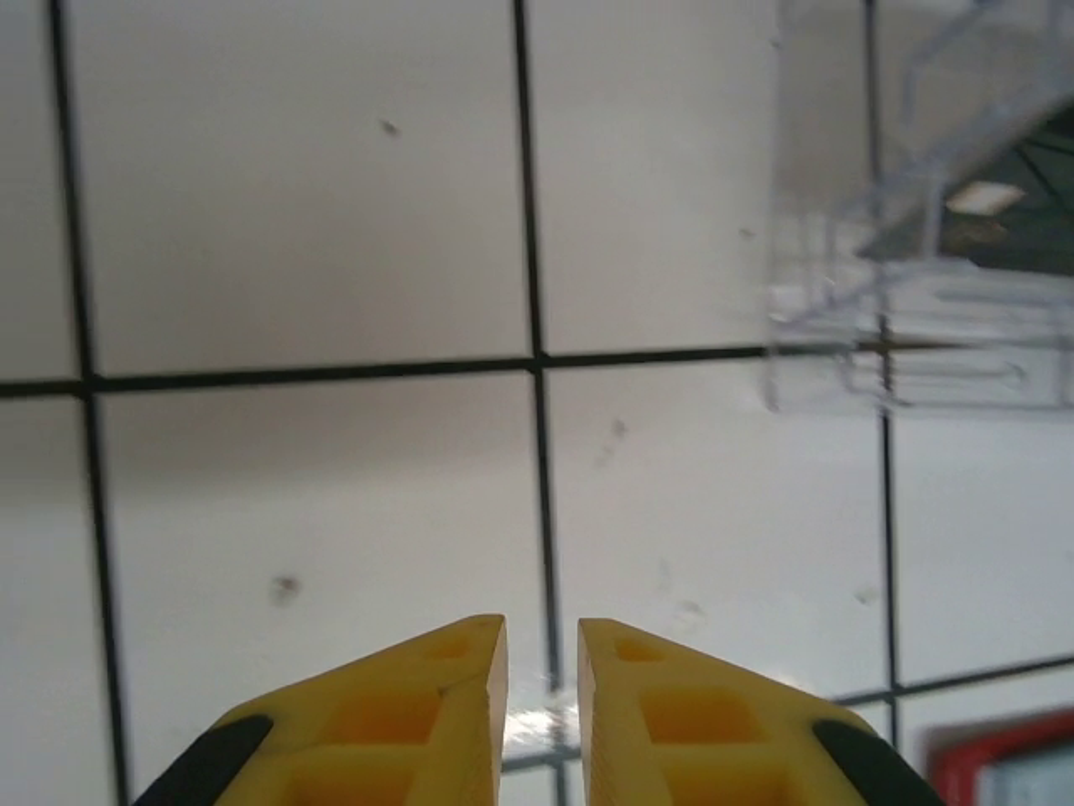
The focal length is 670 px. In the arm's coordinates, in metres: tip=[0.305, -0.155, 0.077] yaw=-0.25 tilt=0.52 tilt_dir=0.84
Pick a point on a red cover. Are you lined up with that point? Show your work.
Red cover: at (952, 771)
Where the gripper would land: (468, 545)
Offset right in the image ≈ 0.143 m
Offset up in the image ≈ -0.074 m
Image right, in the arm's axes = (cos(yaw), sin(yaw)) = (cos(-0.25), sin(-0.25)) = (0.969, -0.247)
Image up, in the arm's axes = (-sin(yaw), cos(yaw)) = (0.247, 0.969)
Move = offset right · image right + offset up · image up = 0.143 · (0.969, -0.247) + (-0.074) · (0.247, 0.969) = (0.120, -0.107) m
Target = tip + move = (0.305, -0.155) + (0.120, -0.107) = (0.425, -0.262) m
Distance to move = √(0.120² + (-0.107)²) = 0.161 m
Lined up (within 0.02 m)? 0.161 ≥ 0.02, so no
